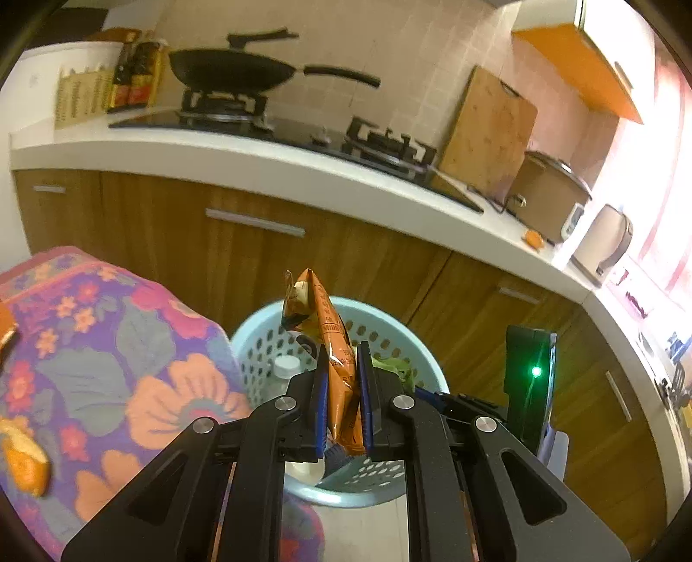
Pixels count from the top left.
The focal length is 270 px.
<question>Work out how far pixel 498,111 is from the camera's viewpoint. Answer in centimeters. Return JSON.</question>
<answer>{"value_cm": 67.1}</answer>
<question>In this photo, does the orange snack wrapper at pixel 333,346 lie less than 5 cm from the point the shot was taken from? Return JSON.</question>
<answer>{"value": false}</answer>
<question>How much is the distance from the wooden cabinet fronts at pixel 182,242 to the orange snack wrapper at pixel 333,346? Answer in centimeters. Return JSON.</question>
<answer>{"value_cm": 36.8}</answer>
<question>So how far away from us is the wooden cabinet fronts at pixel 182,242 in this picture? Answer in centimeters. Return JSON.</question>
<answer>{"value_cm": 36.1}</answer>
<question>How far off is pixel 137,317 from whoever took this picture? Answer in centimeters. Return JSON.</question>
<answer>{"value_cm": 17.8}</answer>
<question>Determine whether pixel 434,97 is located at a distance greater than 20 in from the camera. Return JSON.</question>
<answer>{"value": true}</answer>
